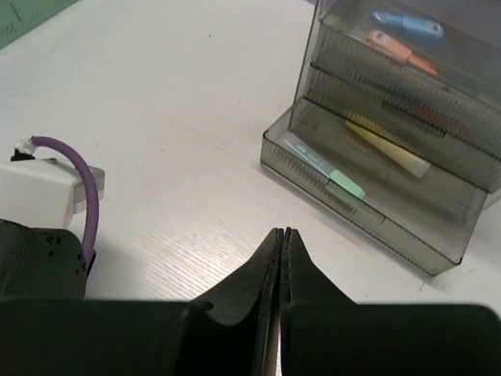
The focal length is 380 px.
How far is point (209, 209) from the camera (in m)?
0.41
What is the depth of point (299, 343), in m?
0.03
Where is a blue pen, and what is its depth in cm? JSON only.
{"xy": [417, 25], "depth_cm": 41.8}
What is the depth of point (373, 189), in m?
0.45
